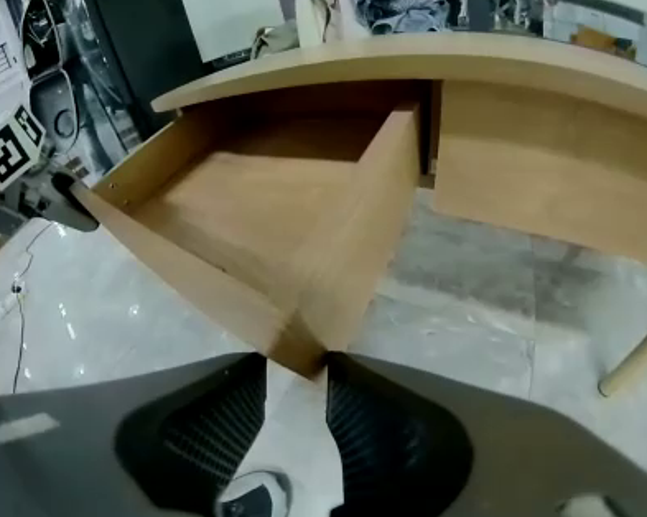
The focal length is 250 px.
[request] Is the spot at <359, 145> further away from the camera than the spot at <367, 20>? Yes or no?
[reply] No
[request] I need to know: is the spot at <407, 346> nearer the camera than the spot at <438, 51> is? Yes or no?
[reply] No
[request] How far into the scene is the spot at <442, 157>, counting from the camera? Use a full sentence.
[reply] Relative to the camera, the spot at <442, 157> sits at a depth of 0.172m.
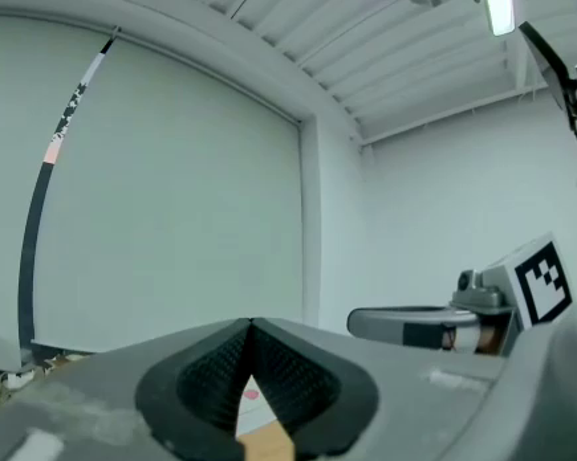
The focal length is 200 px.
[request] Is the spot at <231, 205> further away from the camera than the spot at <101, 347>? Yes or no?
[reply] Yes
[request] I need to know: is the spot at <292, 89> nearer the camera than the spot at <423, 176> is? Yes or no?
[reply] Yes
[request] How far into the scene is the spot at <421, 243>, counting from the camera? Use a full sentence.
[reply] Relative to the camera, the spot at <421, 243> sits at a depth of 1.968m.
